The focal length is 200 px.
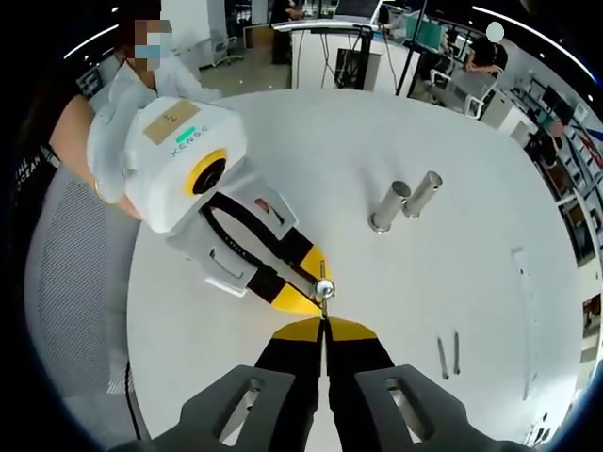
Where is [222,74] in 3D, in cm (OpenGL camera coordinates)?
(-147.7, 252.6, -226.4)

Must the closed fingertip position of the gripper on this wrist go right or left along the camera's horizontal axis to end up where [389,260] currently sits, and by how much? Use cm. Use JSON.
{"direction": "right", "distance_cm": 7.6}

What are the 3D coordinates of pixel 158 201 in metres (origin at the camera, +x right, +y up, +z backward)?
(-0.063, 0.012, -0.063)

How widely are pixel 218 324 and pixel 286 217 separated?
12.3 cm

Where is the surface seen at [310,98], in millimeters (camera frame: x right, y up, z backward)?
(-7, 275, -352)

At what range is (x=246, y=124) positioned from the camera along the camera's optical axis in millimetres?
300

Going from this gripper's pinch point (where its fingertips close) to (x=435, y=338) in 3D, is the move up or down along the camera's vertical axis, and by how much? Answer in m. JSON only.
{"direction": "down", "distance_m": 0.052}

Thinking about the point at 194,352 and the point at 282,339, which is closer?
the point at 282,339

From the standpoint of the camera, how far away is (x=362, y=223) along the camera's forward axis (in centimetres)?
21.7

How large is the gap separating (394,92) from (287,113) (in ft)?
6.27

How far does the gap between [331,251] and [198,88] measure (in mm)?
833

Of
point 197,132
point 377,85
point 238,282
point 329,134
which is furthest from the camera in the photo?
point 377,85

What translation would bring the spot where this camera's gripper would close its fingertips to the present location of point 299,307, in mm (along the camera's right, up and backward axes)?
(-15, 5, -14)

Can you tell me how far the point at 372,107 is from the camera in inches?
13.69

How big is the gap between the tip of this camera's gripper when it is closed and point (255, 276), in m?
0.05

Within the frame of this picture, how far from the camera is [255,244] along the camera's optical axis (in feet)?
0.66

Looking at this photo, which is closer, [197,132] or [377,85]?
[197,132]

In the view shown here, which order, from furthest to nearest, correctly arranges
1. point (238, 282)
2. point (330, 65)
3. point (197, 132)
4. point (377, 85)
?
1. point (377, 85)
2. point (330, 65)
3. point (238, 282)
4. point (197, 132)

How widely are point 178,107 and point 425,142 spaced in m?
0.38

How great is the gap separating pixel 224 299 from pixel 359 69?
0.81 metres

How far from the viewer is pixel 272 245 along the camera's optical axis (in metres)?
0.14

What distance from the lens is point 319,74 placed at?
1.44 meters

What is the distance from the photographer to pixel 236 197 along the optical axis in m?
0.13

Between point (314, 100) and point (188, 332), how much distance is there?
1.429 feet

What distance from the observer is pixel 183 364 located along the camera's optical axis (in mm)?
134

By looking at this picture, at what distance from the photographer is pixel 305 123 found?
302mm

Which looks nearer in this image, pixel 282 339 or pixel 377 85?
pixel 282 339
